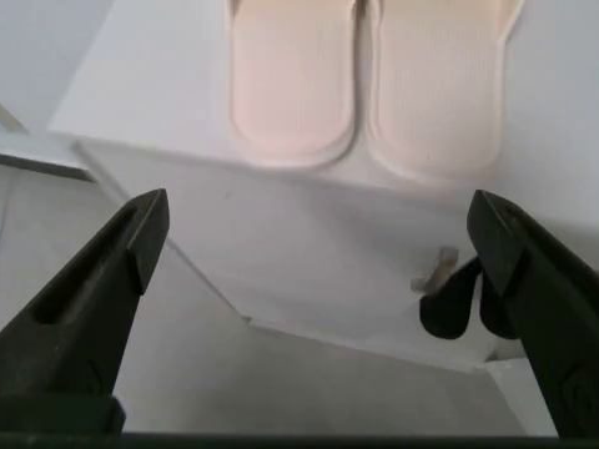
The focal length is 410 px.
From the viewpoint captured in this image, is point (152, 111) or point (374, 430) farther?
point (374, 430)

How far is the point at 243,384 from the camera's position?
0.804m

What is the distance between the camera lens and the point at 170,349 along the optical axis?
2.737 ft

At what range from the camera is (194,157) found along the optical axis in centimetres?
22.4

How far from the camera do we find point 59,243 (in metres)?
0.919

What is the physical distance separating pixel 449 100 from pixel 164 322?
769 millimetres

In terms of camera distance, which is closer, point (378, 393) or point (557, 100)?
point (557, 100)

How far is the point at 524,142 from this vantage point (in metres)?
0.226

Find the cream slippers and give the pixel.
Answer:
(377, 75)

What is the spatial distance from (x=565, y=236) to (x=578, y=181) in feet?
0.099

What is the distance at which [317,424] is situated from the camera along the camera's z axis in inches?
30.63

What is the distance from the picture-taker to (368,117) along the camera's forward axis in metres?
0.235

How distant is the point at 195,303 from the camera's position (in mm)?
856

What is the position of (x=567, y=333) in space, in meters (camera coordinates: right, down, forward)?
(0.056, 0.023, 0.086)

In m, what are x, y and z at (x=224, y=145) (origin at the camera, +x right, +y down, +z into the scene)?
(-0.041, -0.043, 0.222)

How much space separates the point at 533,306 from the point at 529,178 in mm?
140

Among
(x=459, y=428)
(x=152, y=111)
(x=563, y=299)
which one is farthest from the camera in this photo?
(x=459, y=428)

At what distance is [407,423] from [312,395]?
0.608ft
